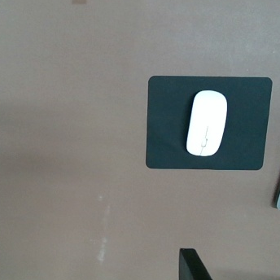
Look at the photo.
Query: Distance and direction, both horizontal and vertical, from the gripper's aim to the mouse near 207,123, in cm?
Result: 17.9 to the right / 5.0 up
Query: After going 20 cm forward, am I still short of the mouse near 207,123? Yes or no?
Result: yes
